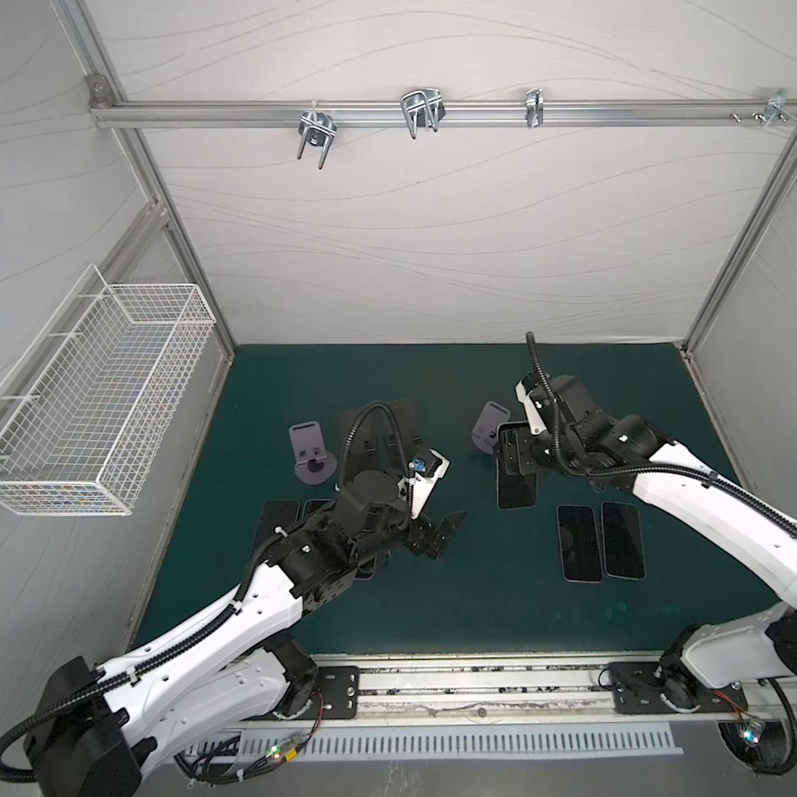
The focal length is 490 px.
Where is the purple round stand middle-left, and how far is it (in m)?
(313, 461), 0.975 m
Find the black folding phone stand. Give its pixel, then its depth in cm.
(354, 426), 96.0 cm
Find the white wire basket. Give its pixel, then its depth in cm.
(83, 421), 69.8 cm
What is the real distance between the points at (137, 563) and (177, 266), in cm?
59.9
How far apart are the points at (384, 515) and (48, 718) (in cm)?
33.4
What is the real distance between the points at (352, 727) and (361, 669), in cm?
7.9
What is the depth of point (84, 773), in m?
0.383
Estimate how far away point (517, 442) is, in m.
0.708
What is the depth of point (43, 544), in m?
0.685
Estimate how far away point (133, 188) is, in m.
0.897
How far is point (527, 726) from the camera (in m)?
0.730
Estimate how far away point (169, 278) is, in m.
1.012
